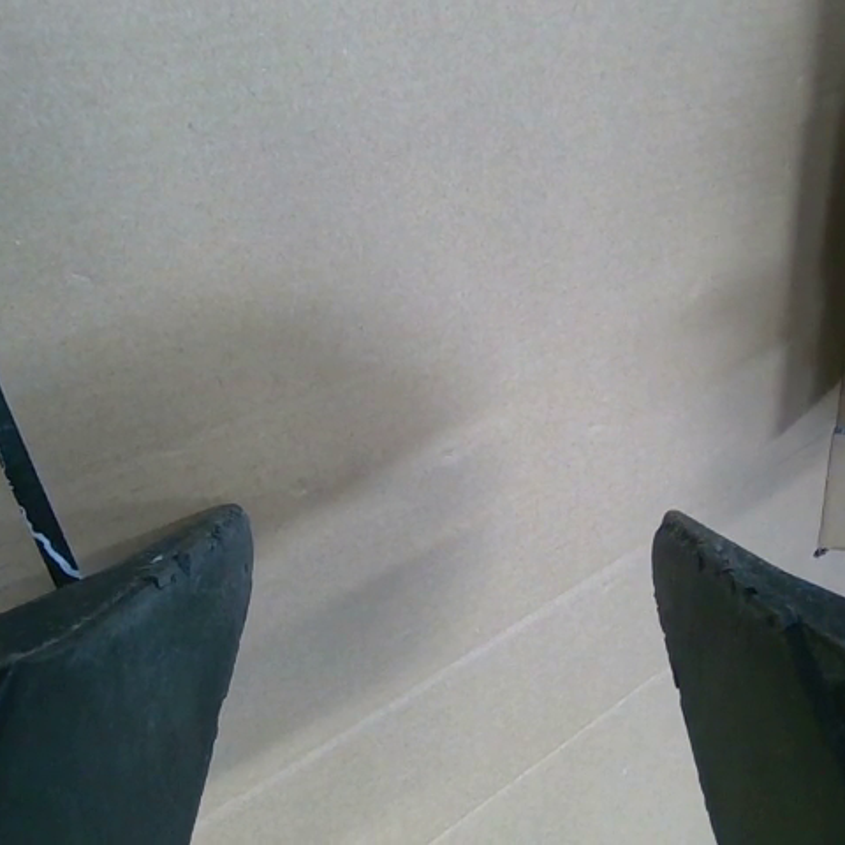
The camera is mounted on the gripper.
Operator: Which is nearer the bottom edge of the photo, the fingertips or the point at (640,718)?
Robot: The point at (640,718) is nearer the bottom of the photo than the fingertips.
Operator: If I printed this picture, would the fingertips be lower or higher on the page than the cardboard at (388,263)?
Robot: The fingertips are lower in the picture.
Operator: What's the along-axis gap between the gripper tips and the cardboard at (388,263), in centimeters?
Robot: Looks like 4.0 cm.
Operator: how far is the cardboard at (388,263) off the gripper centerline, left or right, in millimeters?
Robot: Just about 12 mm to the left.
